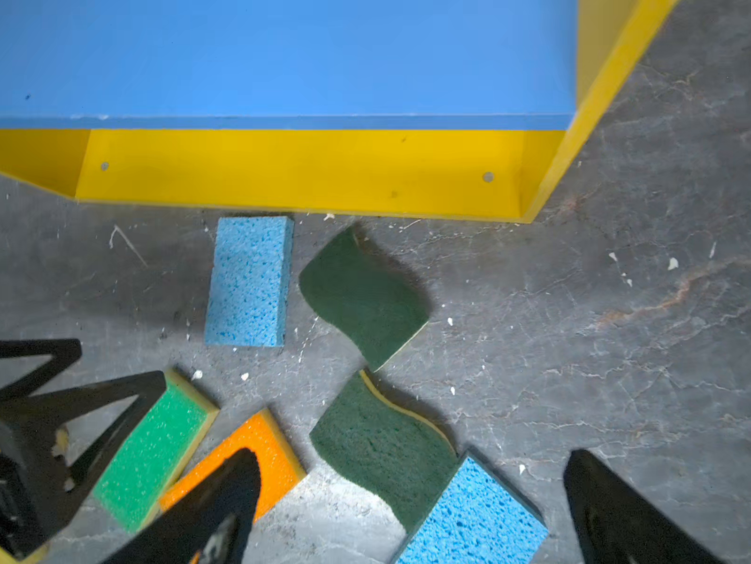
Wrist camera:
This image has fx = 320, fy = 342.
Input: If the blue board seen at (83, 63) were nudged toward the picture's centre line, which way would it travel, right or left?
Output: right
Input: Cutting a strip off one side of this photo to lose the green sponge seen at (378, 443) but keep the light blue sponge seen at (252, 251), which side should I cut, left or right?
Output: right
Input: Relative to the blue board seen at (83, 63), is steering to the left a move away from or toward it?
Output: toward
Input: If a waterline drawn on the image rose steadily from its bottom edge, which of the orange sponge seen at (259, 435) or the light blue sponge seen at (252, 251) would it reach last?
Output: the light blue sponge
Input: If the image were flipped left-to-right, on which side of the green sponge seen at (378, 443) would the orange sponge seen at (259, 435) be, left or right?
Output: right
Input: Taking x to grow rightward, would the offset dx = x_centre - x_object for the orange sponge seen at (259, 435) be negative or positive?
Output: positive
